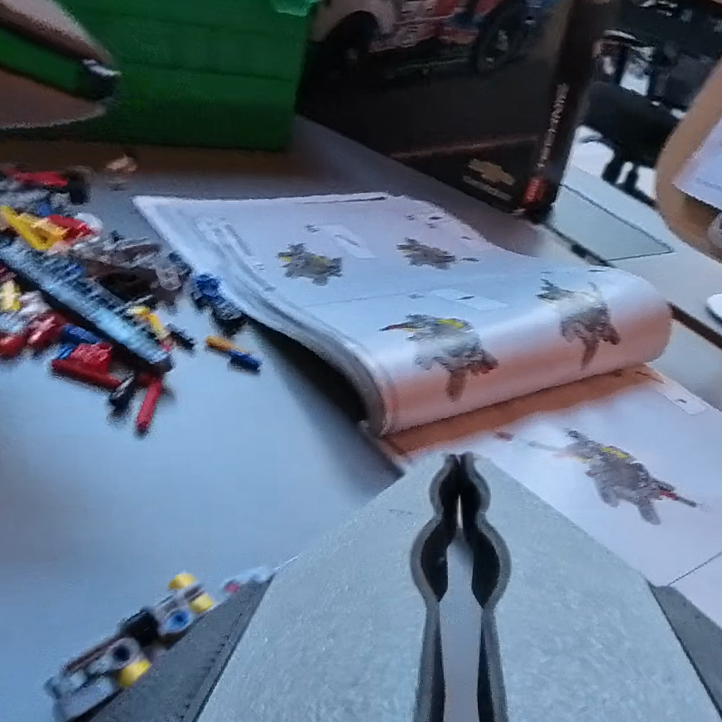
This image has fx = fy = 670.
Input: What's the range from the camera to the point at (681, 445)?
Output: 0.314 m
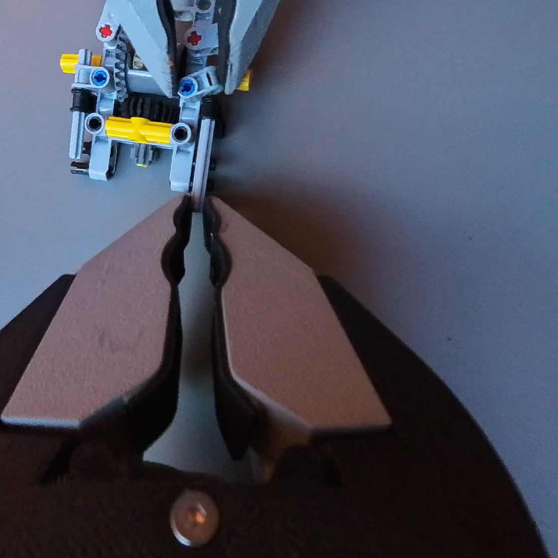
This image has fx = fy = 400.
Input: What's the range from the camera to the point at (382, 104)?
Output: 0.162 m
